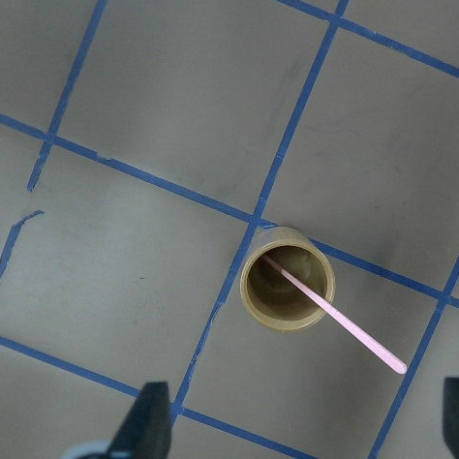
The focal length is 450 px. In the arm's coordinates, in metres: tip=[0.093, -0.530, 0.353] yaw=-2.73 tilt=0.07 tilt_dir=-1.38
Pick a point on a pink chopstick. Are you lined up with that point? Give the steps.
Pink chopstick: at (375, 347)
Spot straight below the gripper: (277, 270)
Error right in the image ≈ 0.066 m
Error up in the image ≈ -0.036 m
Image right, in the arm's axes = (cos(yaw), sin(yaw)) = (cos(-2.73), sin(-2.73)) = (-0.916, -0.400)
Image up, in the arm's axes = (-sin(yaw), cos(yaw)) = (0.400, -0.916)
Move = error right × image right + error up × image up = 0.066 × (-0.916, -0.400) + (-0.036) × (0.400, -0.916) = (-0.075, 0.007) m
Goal = tip + move = (0.093, -0.530) + (-0.075, 0.007) = (0.018, -0.523) m
Length of the move = √((-0.075)² + 0.007²) = 0.075 m
Lined up (within 0.02 m)? 0.075 ≥ 0.02, so no
